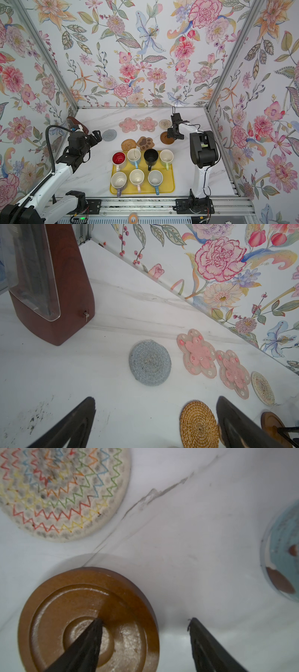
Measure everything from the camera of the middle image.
### What's the distance to the grey woven coaster seen at <150, 362> from the camera position?
[1] 0.301m
[2] 1.184m
[3] 0.597m
[4] 0.152m
1

### Should the gripper go up or down in the onboard camera view so it's aimed squarely at the reddish-brown wooden case seen at <71, 301>?
[1] up
[2] down
1

### Would you need to slide right to line up with the grey woven coaster seen at <150, 362>?
[1] Yes
[2] No
2

### Which way is the reddish-brown wooden case seen at <71, 301> from the gripper, left or right?
[1] left
[2] right
1

### Forward distance along the approach axis, fingertips to the reddish-brown wooden case seen at <71, 301>?
[1] 0.214m
[2] 0.315m
[3] 0.145m
[4] 0.098m
3

